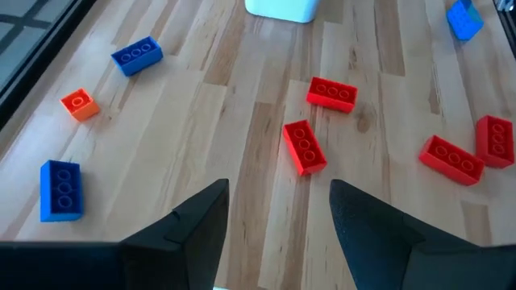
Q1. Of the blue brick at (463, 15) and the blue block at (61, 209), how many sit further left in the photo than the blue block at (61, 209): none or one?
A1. none

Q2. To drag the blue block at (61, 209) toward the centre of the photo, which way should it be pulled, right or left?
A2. right

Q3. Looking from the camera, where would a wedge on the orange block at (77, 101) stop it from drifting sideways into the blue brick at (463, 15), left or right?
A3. right

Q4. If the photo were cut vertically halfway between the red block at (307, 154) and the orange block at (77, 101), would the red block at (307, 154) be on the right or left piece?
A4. right

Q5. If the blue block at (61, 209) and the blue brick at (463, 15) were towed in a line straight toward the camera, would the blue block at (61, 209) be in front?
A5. yes

